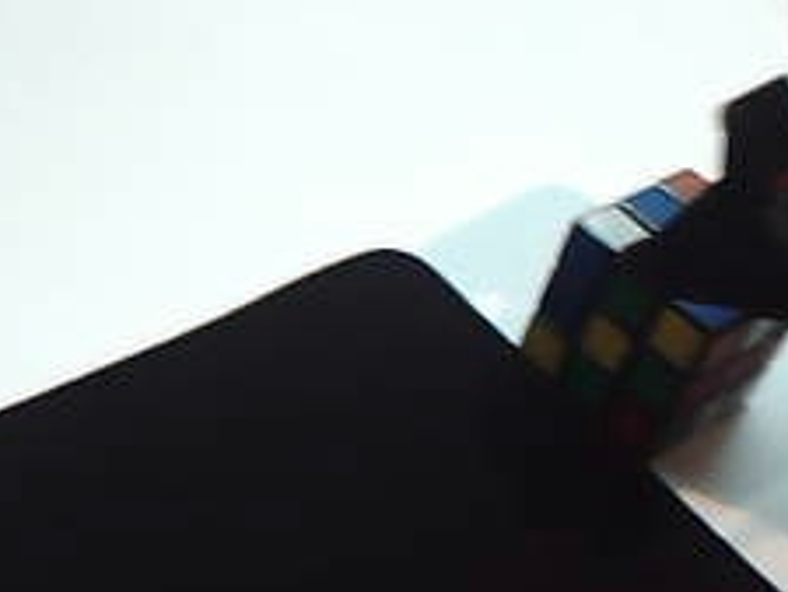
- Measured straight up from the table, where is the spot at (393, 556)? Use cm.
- It's 0.0 centimeters up.
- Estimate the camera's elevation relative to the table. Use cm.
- It's 34.1 centimeters up.
